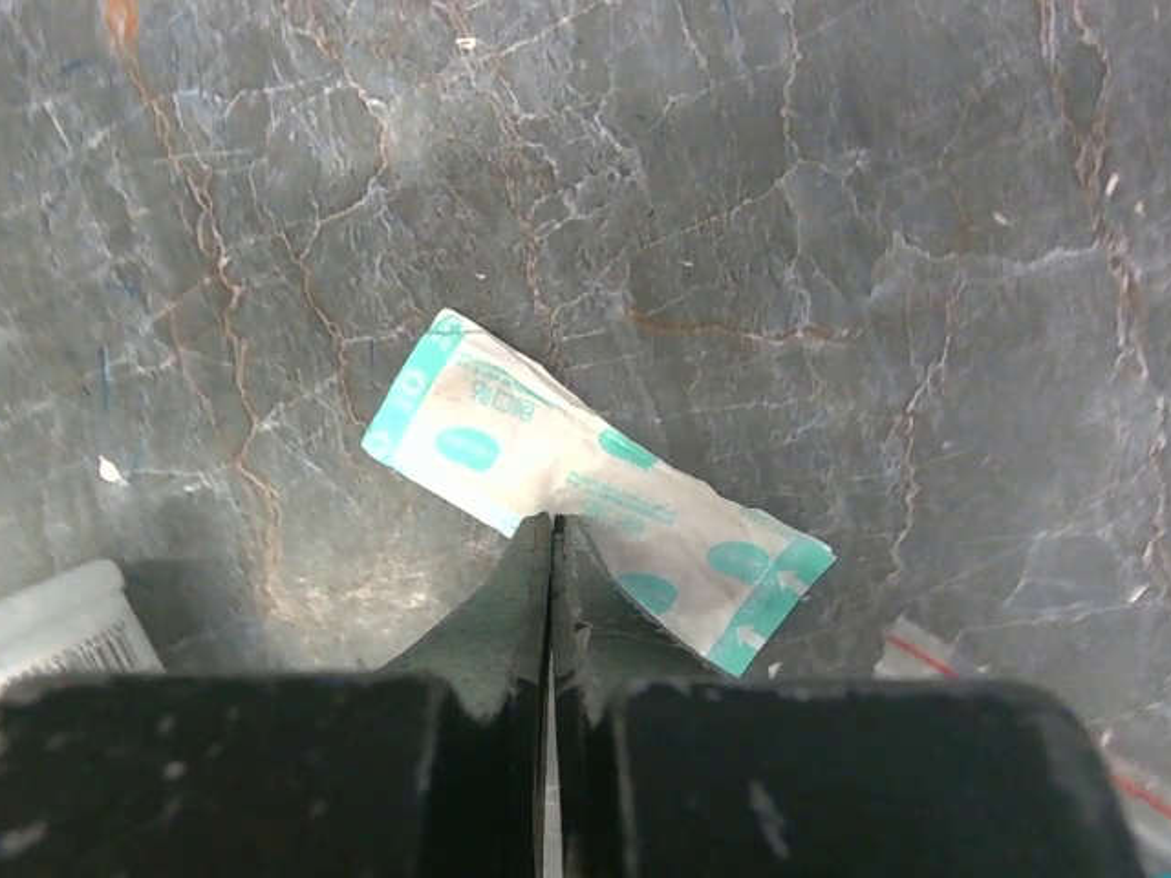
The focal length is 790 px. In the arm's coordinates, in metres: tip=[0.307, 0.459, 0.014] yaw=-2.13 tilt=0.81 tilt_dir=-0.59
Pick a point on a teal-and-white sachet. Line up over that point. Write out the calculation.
Teal-and-white sachet: at (480, 430)
Spot straight below the gripper: (550, 525)
Offset right in the image ≈ -0.013 m
Offset up in the image ≈ 0.018 m
Image right, in the arm's axes = (cos(yaw), sin(yaw)) = (cos(-2.13), sin(-2.13)) = (-0.531, -0.848)
Image up, in the arm's axes = (-sin(yaw), cos(yaw)) = (0.848, -0.531)
Move = offset right × image right + offset up × image up = -0.013 × (-0.531, -0.848) + 0.018 × (0.848, -0.531) = (0.022, 0.001) m
Target = tip + move = (0.307, 0.459) + (0.022, 0.001) = (0.329, 0.460) m
Distance to move = √(0.022² + 0.001²) = 0.022 m
Lined up to begin with (within 0.02 m)? 0.022 ≥ 0.02, so no
